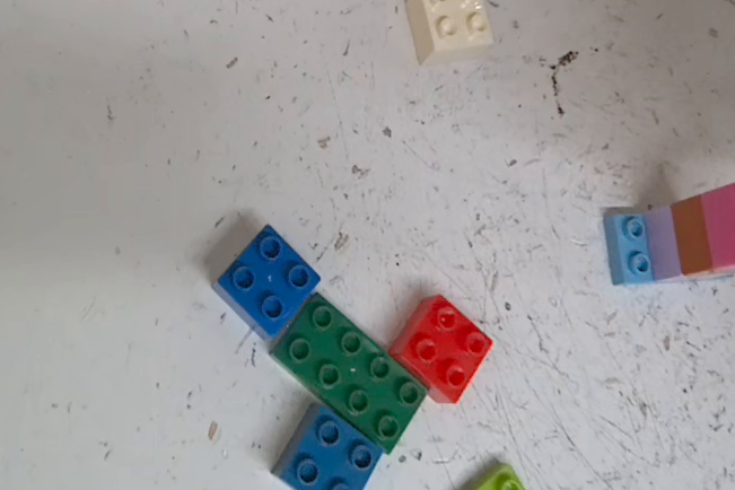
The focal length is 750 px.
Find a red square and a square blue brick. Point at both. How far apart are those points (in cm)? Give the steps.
Red square: pixel (439, 348), depth ≈ 32.2 cm
Square blue brick: pixel (265, 281), depth ≈ 30.7 cm
Gap across the image ≈ 7.8 cm
Depth gap = 32.2 - 30.7 = 1.5 cm
Total distance = sqrt(gap across the image^2 + depth gap^2) = sqrt(7.8^2 + 1.5^2) = 7.9 cm
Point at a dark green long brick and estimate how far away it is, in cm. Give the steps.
Pixel: (364, 385)
Edges: (292, 323), (409, 422)
Size in the image = sqrt((409 - 292)^2 + (422 - 323)^2) = 153 px
Physical size ≈ 6.2 cm
Distance = focal length * physical size / size in the image = 750 * 6.2 / 153 = 30.4 cm
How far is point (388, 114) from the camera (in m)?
0.357
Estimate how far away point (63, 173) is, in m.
0.316
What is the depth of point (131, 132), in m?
0.326
